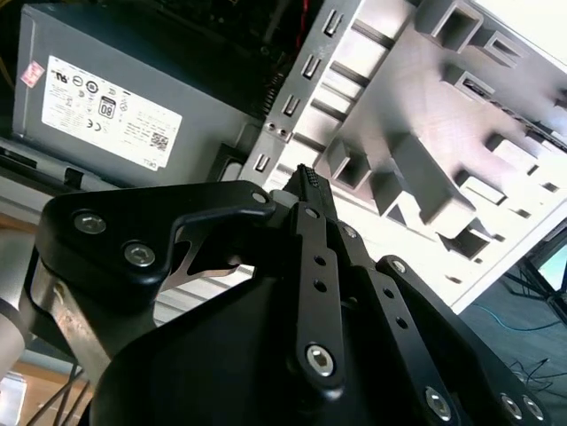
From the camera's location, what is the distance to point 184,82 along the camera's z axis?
19.7cm

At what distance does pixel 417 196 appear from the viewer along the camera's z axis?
28.4 centimetres

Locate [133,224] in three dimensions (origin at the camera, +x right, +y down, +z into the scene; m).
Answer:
(-0.035, 0.003, 0.082)

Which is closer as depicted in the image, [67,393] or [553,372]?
[67,393]

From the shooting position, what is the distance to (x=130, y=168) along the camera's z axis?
0.225 metres

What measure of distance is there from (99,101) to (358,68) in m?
0.234

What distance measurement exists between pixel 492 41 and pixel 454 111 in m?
0.070

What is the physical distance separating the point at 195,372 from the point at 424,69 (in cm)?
34.4

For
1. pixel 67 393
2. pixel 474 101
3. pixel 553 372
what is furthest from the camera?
pixel 553 372

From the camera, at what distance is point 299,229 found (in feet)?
0.353

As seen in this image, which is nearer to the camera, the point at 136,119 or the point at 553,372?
the point at 136,119

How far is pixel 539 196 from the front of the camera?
1.303 ft

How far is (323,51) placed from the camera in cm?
17.1

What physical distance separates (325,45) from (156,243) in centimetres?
13.4

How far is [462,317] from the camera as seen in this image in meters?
1.676

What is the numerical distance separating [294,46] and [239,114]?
4.8 cm

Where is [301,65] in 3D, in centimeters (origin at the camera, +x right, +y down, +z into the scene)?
(1.0, -7.3, 17.6)

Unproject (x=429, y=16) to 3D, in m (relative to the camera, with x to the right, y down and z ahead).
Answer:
(0.122, -0.161, 0.289)

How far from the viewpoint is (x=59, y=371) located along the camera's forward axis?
634 mm

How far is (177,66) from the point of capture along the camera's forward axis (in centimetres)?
21.4

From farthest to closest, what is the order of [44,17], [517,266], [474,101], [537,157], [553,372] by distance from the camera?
[553,372] > [517,266] > [537,157] > [474,101] > [44,17]

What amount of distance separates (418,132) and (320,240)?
0.968 ft
